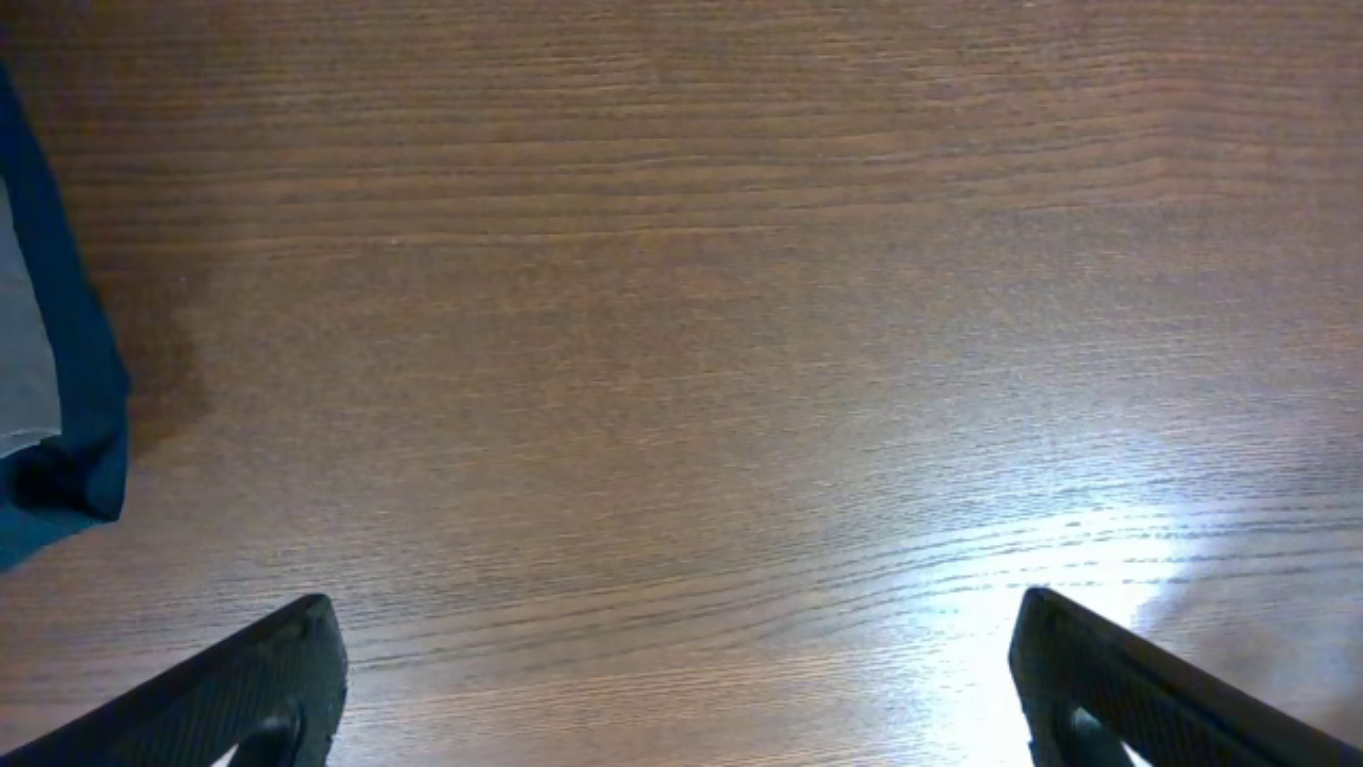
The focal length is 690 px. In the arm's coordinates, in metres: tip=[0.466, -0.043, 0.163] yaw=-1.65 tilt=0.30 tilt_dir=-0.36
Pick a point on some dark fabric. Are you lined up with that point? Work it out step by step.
Dark fabric: at (64, 476)
Going straight down, the gripper lands at: (643, 397)
Gap right in the image ~ -0.182 m
Gap up in the image ~ -0.017 m
Image right, in the arm's axes = (cos(yaw), sin(yaw)) = (cos(-1.65), sin(-1.65)) = (-0.079, -0.997)
Image up, in the arm's axes = (-sin(yaw), cos(yaw)) = (0.997, -0.079)
Move = gap right * image right + gap up * image up = -0.182 * (-0.079, -0.997) + (-0.017) * (0.997, -0.079) = (-0.003, 0.183) m
Goal = tip + move = (0.466, -0.043) + (-0.003, 0.183) = (0.463, 0.140) m
Length of the move = sqrt((-0.003)**2 + 0.183**2) = 0.183 m
Lined up (within 0.02 m)? 0.183 >= 0.02, so no
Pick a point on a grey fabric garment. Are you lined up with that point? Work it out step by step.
Grey fabric garment: at (39, 416)
Going straight down, the gripper lands at: (643, 397)
Gap right in the image ~ -0.176 m
Gap up in the image ~ 0.005 m, after correcting for the viewing angle (in raw pixels, the point is below the landing spot)
Image right, in the arm's axes = (cos(yaw), sin(yaw)) = (cos(-1.65), sin(-1.65)) = (-0.079, -0.997)
Image up, in the arm's axes = (-sin(yaw), cos(yaw)) = (0.997, -0.079)
Move = gap right * image right + gap up * image up = -0.176 * (-0.079, -0.997) + 0.005 * (0.997, -0.079) = (0.019, 0.175) m
Goal = tip + move = (0.466, -0.043) + (0.019, 0.175) = (0.485, 0.132) m
Length of the move = sqrt(0.019**2 + 0.175**2) = 0.176 m
Lined up (within 0.02 m)? 0.176 >= 0.02, so no
